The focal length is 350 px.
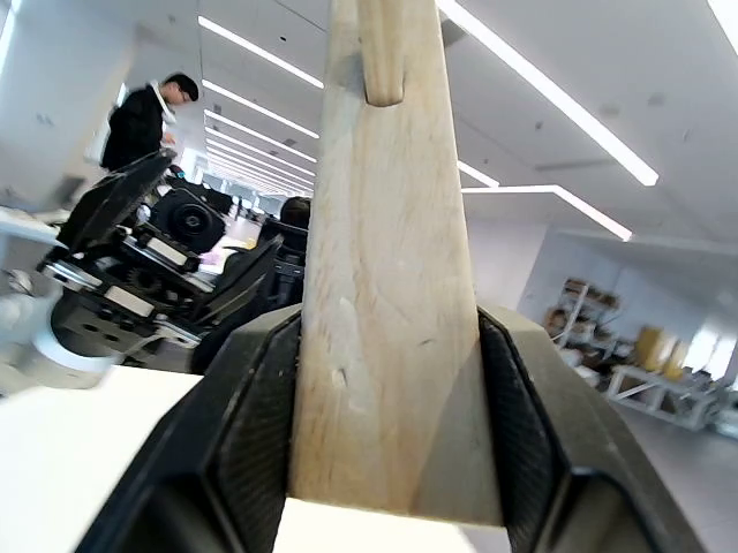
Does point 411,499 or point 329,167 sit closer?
point 411,499

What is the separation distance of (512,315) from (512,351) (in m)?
0.02

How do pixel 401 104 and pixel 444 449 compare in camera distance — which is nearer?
pixel 444 449

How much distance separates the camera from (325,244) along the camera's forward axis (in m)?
0.09

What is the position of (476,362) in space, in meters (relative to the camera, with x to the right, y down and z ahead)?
(0.021, 0.015, 0.077)

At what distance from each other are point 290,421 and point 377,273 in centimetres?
3.9

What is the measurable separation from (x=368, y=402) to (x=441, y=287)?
0.103ft

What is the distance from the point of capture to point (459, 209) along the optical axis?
0.09 meters

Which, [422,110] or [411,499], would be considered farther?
[422,110]

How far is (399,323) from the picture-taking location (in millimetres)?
81

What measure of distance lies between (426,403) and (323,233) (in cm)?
4.9

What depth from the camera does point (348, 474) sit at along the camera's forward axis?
0.07 m

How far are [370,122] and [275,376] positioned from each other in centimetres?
7.5

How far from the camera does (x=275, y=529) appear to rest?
68mm

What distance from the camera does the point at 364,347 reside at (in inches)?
3.13

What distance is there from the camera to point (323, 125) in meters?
0.10

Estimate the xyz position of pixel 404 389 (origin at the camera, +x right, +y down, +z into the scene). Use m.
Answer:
(0.005, 0.021, 0.076)

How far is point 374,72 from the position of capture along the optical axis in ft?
0.32

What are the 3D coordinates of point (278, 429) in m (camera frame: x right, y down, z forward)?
(-0.020, 0.027, 0.069)

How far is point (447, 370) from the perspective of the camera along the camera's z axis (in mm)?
76
